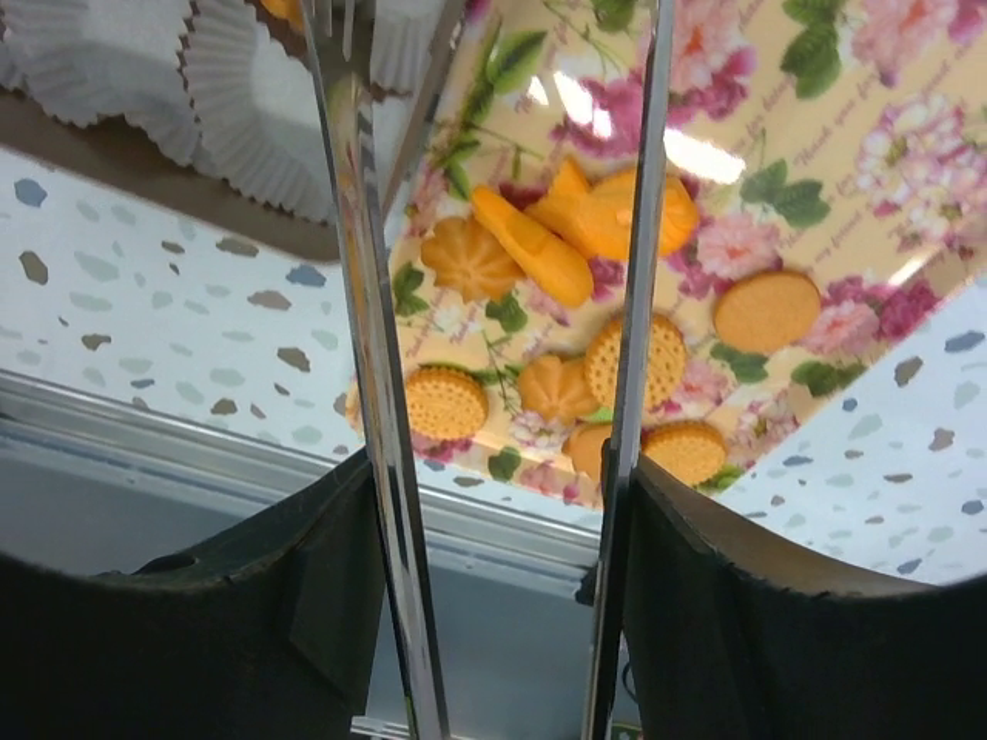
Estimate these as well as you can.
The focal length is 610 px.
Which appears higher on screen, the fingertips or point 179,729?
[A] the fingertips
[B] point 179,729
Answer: A
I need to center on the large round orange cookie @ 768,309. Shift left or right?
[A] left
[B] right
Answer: B
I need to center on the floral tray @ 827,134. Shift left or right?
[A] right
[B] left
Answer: A
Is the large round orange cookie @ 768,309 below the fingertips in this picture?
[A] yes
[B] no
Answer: B
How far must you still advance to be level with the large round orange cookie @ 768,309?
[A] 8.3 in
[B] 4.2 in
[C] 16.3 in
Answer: B
